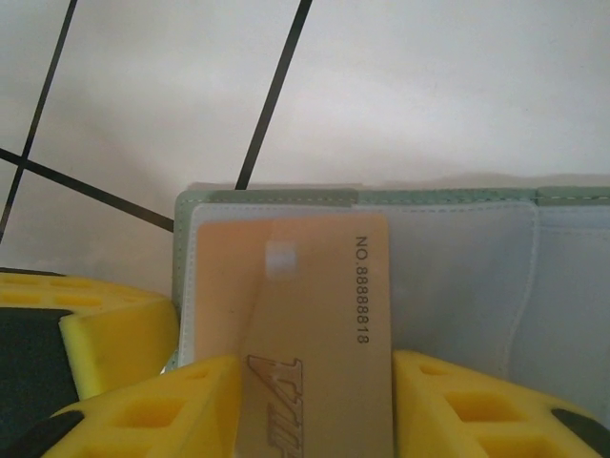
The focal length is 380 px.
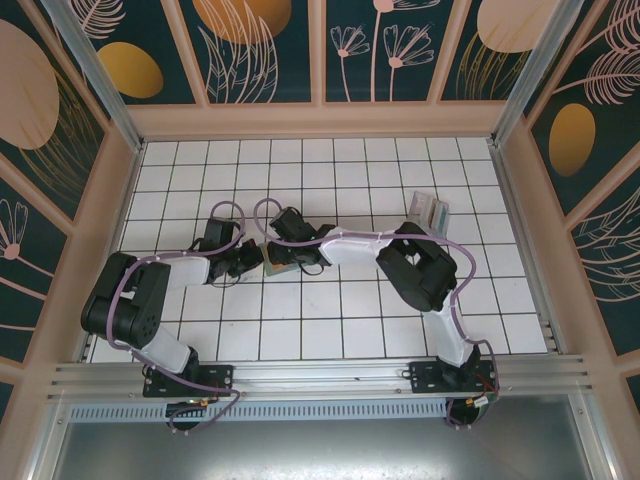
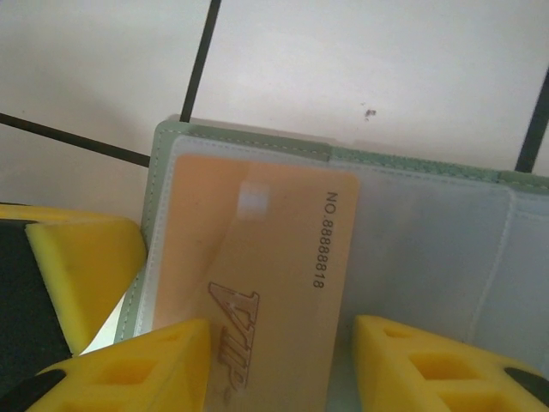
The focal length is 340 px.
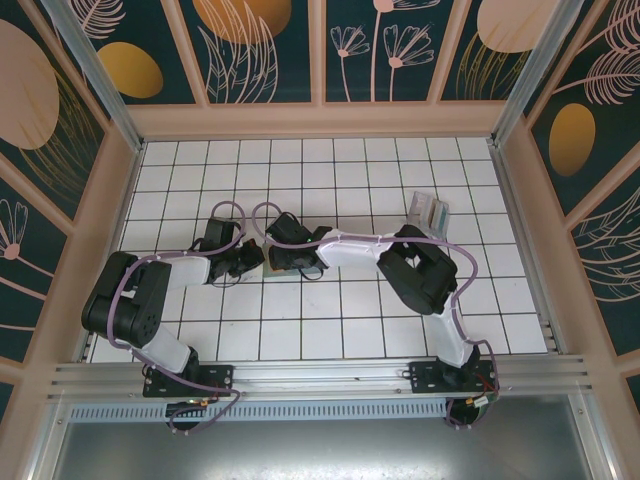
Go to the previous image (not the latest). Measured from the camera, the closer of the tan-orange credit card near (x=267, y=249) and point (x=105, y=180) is the tan-orange credit card near (x=267, y=249).
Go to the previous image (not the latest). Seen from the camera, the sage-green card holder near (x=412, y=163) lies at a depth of 0.091 m.
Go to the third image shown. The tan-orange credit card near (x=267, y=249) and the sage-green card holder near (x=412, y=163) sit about 0.045 m from each other.
